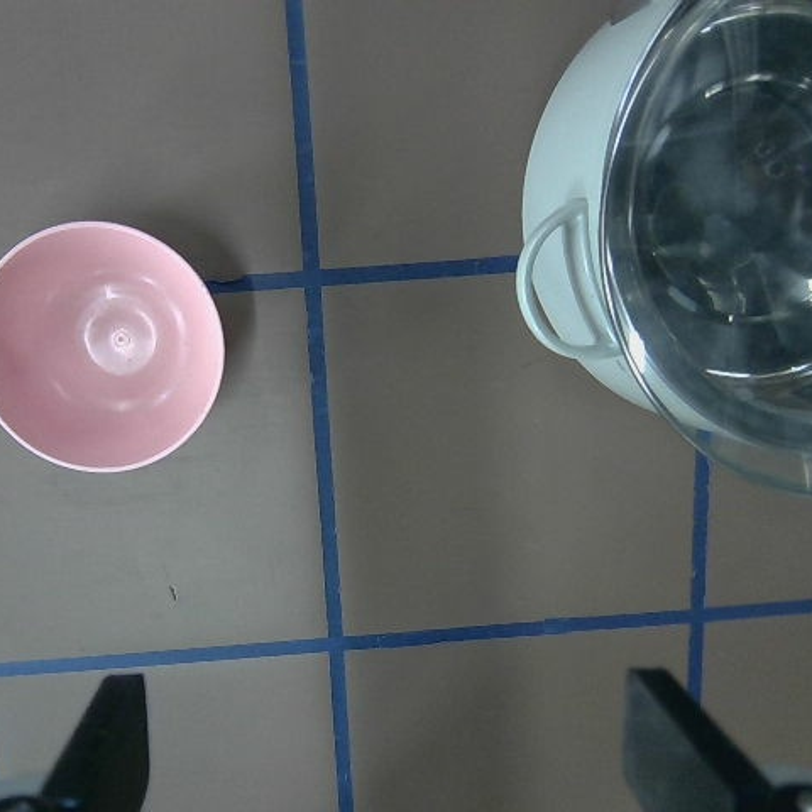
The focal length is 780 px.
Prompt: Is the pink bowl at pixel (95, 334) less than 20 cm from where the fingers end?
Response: no

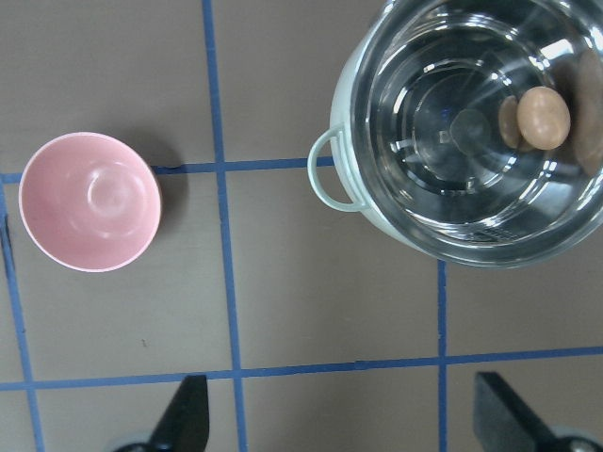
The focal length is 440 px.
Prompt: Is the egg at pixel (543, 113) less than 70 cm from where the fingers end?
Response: yes

